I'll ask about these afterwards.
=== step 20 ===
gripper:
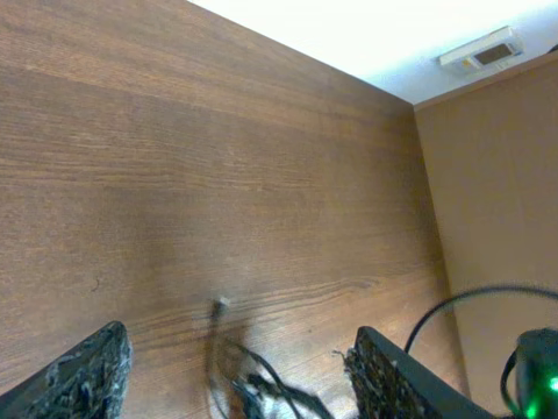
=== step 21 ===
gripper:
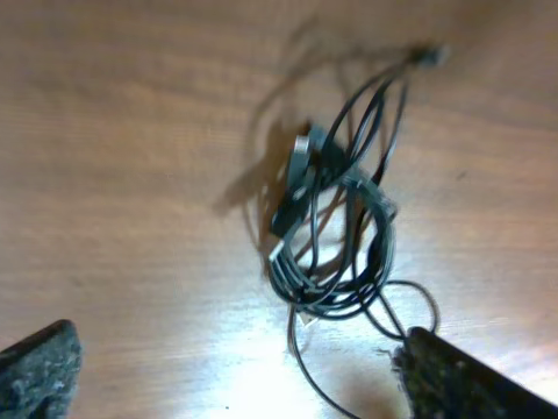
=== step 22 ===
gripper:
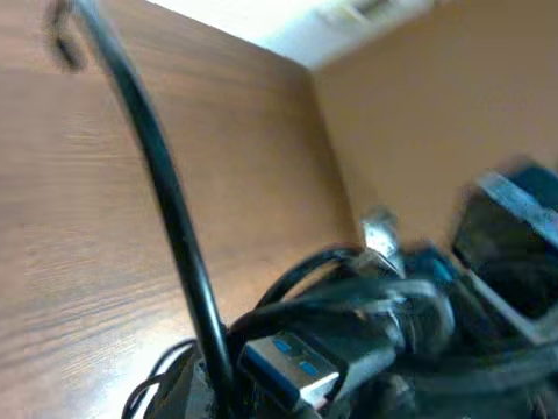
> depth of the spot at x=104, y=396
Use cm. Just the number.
33.9
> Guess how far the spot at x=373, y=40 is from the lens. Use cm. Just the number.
90.7
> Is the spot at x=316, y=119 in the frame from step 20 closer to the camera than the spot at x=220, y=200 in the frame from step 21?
No
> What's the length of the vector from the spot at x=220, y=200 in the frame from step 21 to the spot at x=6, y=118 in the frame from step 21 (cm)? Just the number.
11.9
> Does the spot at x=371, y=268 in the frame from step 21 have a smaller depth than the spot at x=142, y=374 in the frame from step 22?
Yes
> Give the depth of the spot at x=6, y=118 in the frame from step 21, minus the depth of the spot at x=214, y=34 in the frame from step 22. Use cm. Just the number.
-48.2
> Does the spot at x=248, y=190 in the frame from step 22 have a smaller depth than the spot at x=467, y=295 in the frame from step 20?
Yes
